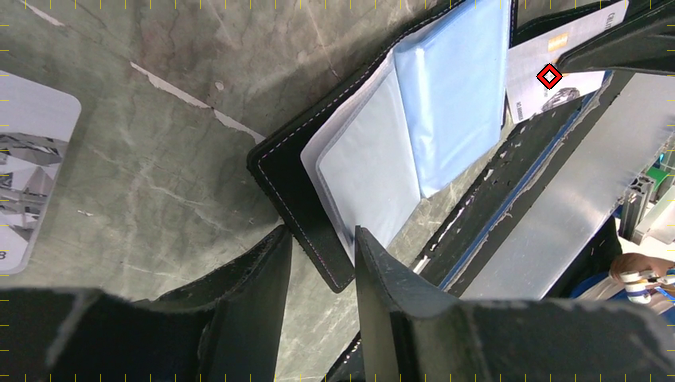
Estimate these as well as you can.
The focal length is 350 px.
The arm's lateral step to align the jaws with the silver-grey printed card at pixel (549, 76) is 5 inches right.
